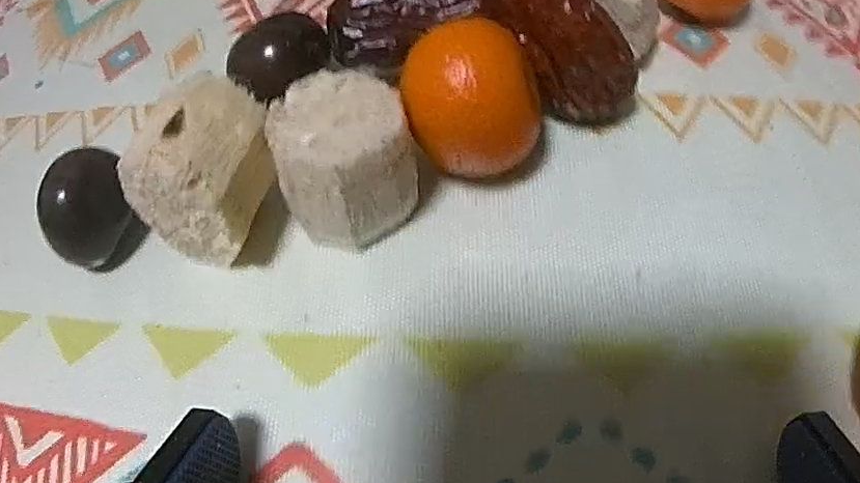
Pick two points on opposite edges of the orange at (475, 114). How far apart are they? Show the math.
Actual span: about 3.4 cm
Edge pixels: (447, 22), (494, 175)
Span in pixels = sqrt((494 - 447)^2 + (175 - 22)^2) = 160 px
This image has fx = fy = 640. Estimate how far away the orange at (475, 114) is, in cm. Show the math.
Distance from the camera = focal length * actual span / span in pixels = 640 * 3.4 / 160 = 13.6 cm
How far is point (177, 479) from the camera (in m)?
0.084
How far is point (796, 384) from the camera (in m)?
0.120
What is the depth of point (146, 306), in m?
0.129
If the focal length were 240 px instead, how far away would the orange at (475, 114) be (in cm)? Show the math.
Distance from the camera = focal length * actual span / span in pixels = 240 * 3.4 / 160 = 5.1 cm
